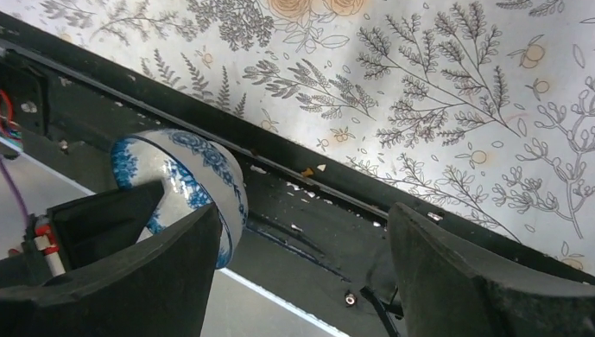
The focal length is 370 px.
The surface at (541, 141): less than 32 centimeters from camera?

Yep.

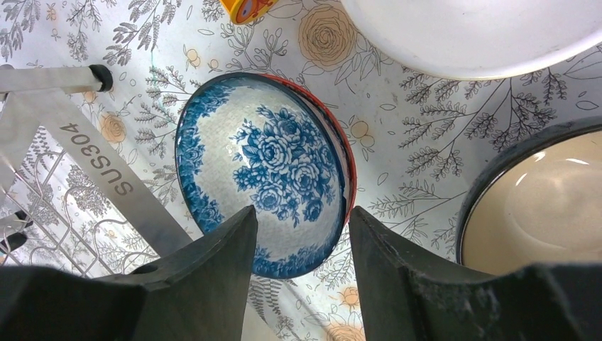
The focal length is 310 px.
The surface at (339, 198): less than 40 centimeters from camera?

Yep.

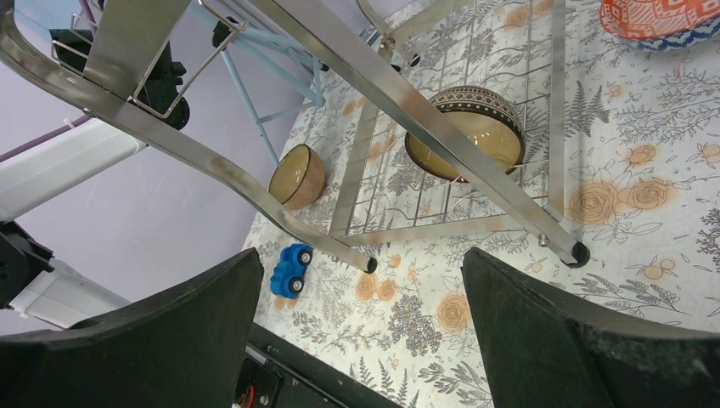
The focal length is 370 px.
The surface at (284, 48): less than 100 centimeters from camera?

Yep.

